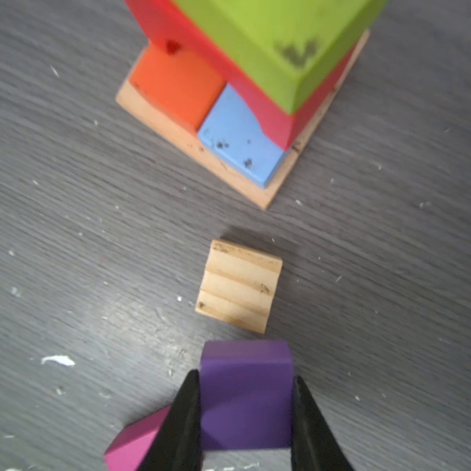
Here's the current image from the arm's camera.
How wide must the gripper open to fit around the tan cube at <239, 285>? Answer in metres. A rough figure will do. 0.03m
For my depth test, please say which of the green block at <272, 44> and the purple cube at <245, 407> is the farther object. the purple cube
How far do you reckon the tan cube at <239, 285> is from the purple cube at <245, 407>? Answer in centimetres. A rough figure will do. 4cm
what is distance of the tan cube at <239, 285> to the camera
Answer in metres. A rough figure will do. 0.11m
